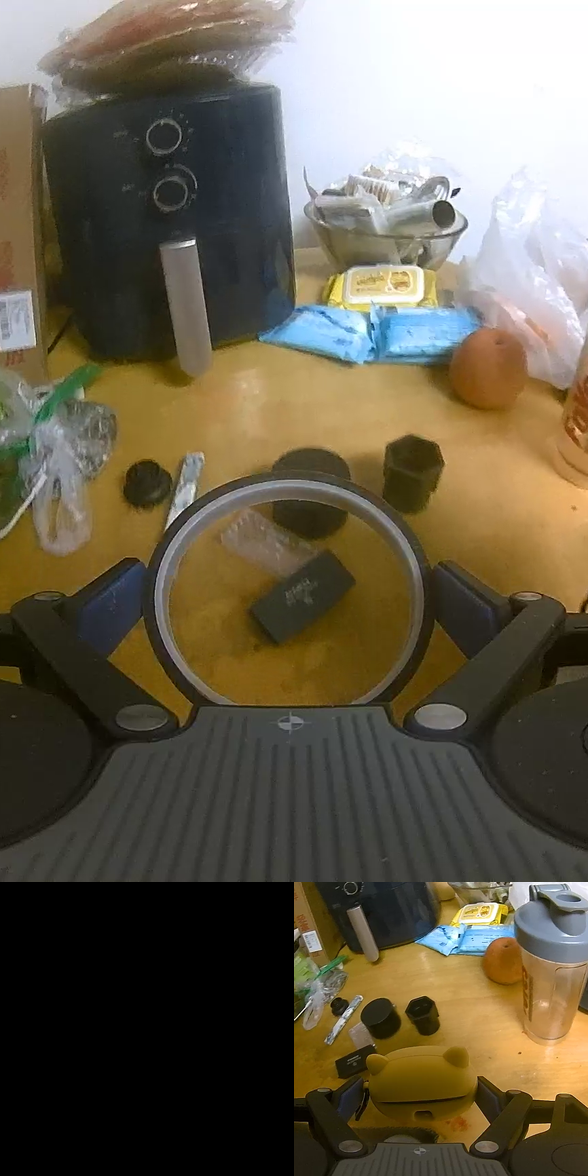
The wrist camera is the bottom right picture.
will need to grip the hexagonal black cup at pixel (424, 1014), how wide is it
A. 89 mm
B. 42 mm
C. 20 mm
B
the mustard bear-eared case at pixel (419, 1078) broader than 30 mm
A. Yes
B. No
A
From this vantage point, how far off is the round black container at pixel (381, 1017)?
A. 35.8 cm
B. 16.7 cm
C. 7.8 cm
A
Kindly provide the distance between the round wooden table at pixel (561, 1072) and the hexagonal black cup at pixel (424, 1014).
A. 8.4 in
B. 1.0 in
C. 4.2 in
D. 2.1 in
A
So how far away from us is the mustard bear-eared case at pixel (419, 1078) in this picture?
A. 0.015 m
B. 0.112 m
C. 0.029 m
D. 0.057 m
B
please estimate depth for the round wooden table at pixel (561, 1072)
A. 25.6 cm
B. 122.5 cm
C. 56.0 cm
A
